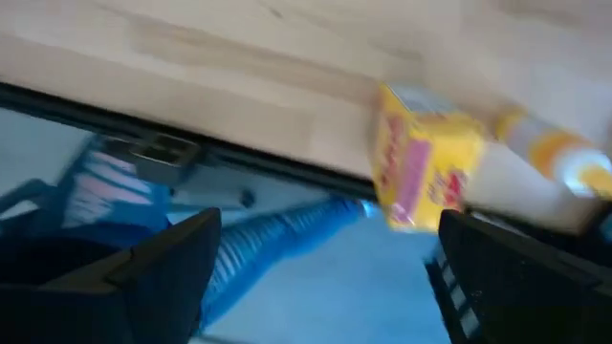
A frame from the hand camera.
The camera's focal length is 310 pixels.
Where does the bottle @ (559, 153) sit laterally compared with the fingertips, in cm? Positive means right. Answer: 16.1
Compute the depth of the bottle @ (559, 153) in camera coordinates. (Unit: cm) Answer: 20.7
